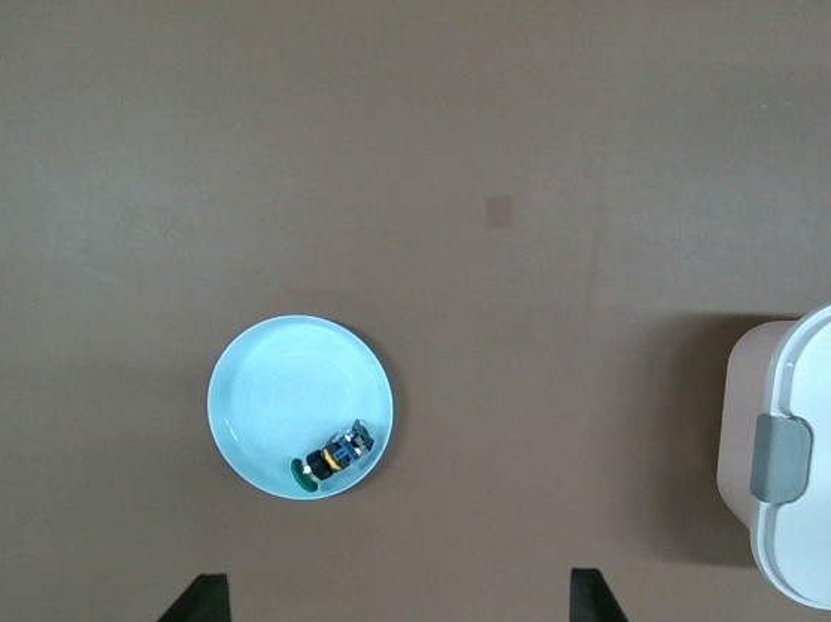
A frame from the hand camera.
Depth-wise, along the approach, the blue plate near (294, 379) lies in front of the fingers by 41.9 cm.
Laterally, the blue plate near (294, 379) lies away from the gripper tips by 13.7 cm left.
